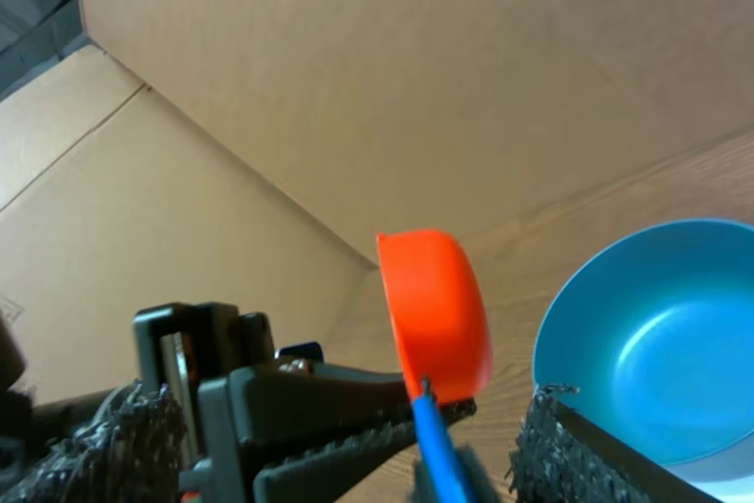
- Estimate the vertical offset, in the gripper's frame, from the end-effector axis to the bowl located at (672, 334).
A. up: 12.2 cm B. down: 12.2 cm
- B.
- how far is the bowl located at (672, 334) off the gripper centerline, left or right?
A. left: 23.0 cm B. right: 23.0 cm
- B.
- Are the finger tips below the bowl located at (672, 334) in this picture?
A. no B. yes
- B.
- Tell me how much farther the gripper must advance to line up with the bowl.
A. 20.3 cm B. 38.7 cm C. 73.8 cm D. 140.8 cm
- A.
